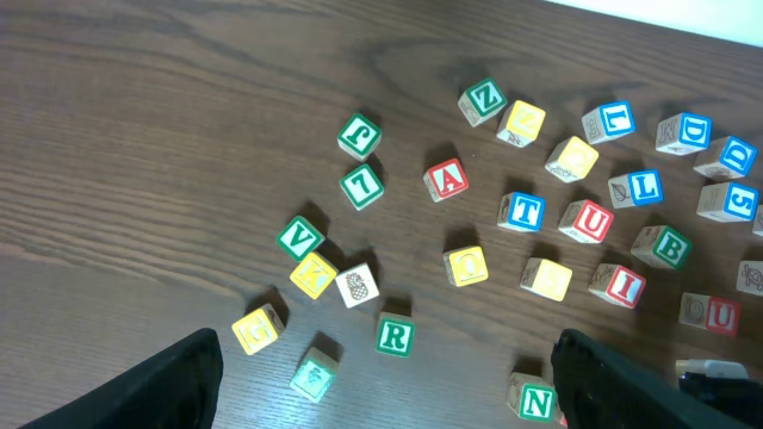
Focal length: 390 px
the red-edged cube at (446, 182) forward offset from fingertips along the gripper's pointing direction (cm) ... 25
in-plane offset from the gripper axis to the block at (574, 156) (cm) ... right 17, down 4
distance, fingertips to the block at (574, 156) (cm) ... 33
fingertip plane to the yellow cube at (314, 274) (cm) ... 21
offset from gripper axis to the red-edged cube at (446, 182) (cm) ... right 6, down 6
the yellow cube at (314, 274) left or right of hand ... left
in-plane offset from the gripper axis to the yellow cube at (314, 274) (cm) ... left 6, down 12
